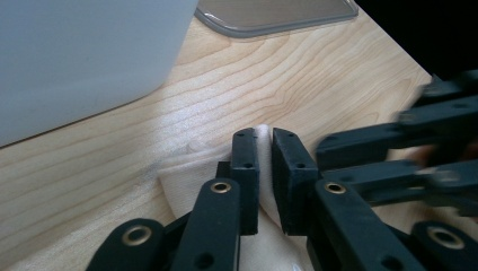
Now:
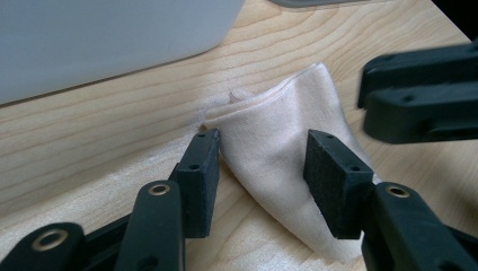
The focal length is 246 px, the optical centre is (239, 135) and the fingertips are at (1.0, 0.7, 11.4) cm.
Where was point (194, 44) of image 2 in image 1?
[127, 92]
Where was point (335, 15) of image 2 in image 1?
[286, 42]
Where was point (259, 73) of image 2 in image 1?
[208, 113]
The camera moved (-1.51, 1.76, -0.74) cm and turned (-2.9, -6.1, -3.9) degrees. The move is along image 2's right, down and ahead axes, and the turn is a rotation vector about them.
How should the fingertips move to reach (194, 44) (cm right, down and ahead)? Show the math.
Same point in image 1: (127, 92)
Lens distortion: small
Without the rotation = (127, 92) rotated by (2.9, 6.1, 3.9) degrees = (160, 75)
Parallax in x = 160 - 194 = -34 px
Pixels from centre = 160 - 239 = -79 px
Depth = (focal length × move right - pixels from centre × move ahead) / parallax = (246 × (-1.51) - (-79) × (-0.74)) / (-34) = (-371.46 - 58.46) / (-34) = -429.92 / (-34) = 12.6 cm
Right of the camera = (x - centre x) × depth / focal length = (194 - 239) × 12.6 / 246 = -2.3 cm
Down from the camera = (y - centre y) × depth / focal length = (44 - 135) × 12.6 / 246 = -4.7 cm
From the fingertips = (right, down, depth) - fingertips = (-2.3, -4.7, 12.6) - (1.0, 0.7, 11.4) = (-3.3, -5.4, 1.2) cm
If I closed now, would that point be between the fingertips? no
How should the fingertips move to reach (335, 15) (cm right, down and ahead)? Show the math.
Same point in image 1: (286, 42)
Lens distortion: small, but the shift is too small to rely on once the turn is undone
Estimated depth ≈ 23.4 cm
Right of the camera ≈ 9.2 cm
Down from the camera ≈ -11.6 cm
From the fingertips = (right, down, depth) - fingertips = (9.2, -11.6, 23.4) - (1.0, 0.7, 11.4) = (8.2, -12.3, 12.0) cm
If I closed now, would that point be between the fingertips? no
